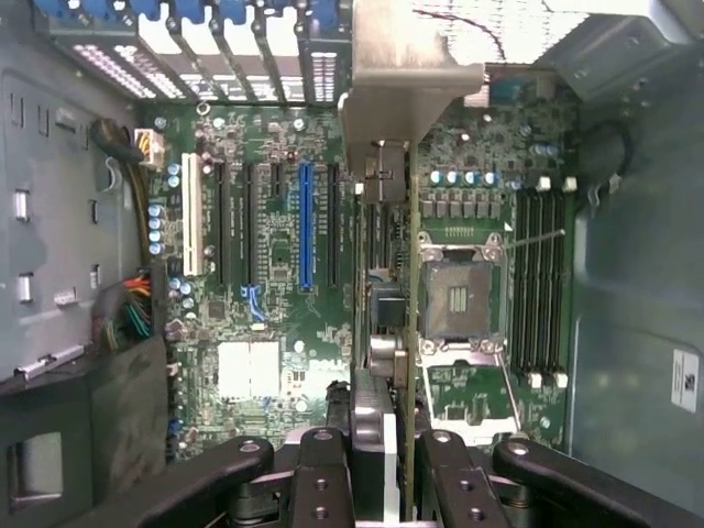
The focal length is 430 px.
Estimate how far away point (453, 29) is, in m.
0.229
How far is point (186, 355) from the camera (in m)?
0.324
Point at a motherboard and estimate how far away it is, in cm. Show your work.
Position in the image: (265, 353)
Endpoints: (169, 281), (570, 268)
Size in the image = √((570 − 169)² + (281 − 268)²) = 401 px
Physical size ≈ 30.4 cm
Depth = focal length × physical size ÷ size in the image = 430 × 30.4 ÷ 401 = 32.6 cm
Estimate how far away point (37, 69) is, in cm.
20.7
